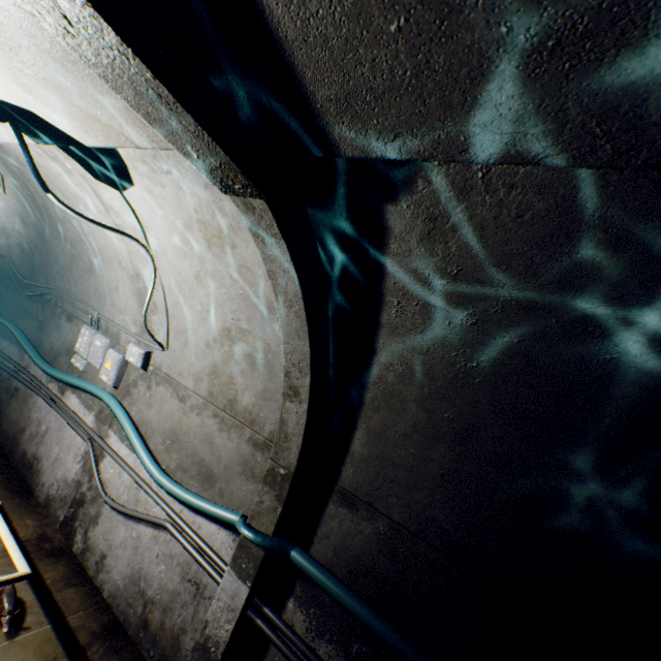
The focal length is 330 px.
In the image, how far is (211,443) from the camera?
3324 millimetres

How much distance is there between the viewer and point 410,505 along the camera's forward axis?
231 cm

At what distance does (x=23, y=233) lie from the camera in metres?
5.23

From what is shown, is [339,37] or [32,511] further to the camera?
[32,511]

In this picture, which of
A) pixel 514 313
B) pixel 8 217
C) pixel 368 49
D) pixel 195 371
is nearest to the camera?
pixel 368 49

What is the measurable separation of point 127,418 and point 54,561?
160 cm

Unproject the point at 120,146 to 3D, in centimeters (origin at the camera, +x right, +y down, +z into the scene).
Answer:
(-128, -112, 201)

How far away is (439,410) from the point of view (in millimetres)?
2064

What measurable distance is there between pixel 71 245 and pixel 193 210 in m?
3.40

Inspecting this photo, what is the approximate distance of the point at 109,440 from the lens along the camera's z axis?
4039 mm

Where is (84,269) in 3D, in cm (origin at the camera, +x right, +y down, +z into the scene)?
(-348, -87, 467)

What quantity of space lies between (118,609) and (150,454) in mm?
1475

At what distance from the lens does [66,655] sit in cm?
275

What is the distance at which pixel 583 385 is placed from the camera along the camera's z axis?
4.94ft

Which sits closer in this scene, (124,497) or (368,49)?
(368,49)

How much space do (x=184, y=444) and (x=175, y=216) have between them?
230 centimetres

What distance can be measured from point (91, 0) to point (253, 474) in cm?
307

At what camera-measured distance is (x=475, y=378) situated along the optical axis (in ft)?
6.00

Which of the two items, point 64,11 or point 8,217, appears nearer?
point 64,11

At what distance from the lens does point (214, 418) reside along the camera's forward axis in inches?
132

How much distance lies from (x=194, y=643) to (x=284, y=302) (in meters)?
2.82

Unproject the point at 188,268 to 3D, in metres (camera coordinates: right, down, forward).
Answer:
(-1.33, -0.58, 3.09)

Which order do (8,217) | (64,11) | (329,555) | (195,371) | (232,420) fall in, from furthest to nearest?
(8,217)
(195,371)
(232,420)
(329,555)
(64,11)
